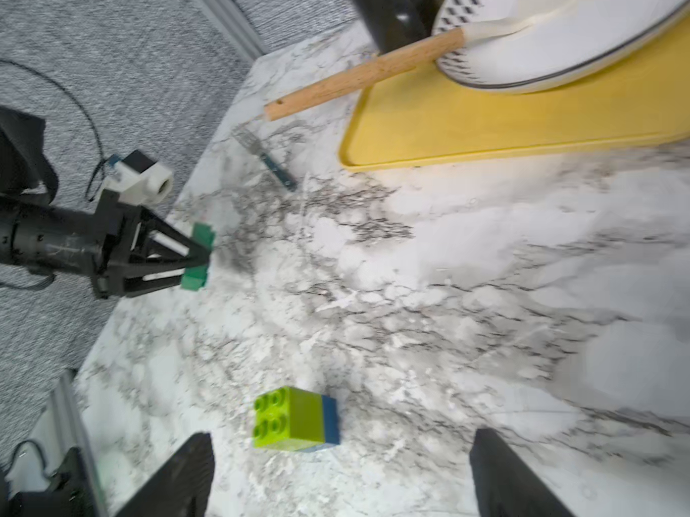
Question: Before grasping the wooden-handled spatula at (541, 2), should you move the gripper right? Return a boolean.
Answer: True

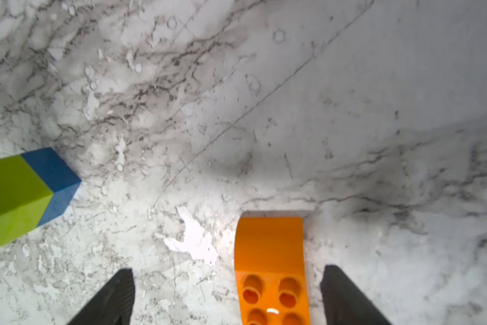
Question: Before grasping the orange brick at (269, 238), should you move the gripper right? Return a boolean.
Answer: True

